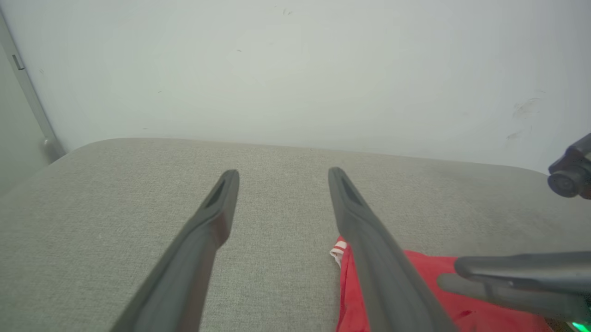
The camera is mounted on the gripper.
Question: distance the spot at pixel (290,54) and the spot at pixel (98,173)
A. 46.0 cm
B. 97.6 cm
C. 21.7 cm
D. 10.2 cm
Answer: A

Question: distance the spot at pixel (52,237) and the spot at pixel (101,147)
A. 14.3 cm
B. 63.0 cm
C. 23.4 cm
D. 38.4 cm
Answer: C

Question: distance the spot at pixel (175,68) and the spot at pixel (214,85)
A. 5.5 cm
B. 10.3 cm
Answer: B

Question: Which object, the spot at pixel (214,85) or the spot at pixel (52,237), has more distance to the camera?
A. the spot at pixel (214,85)
B. the spot at pixel (52,237)
Answer: A

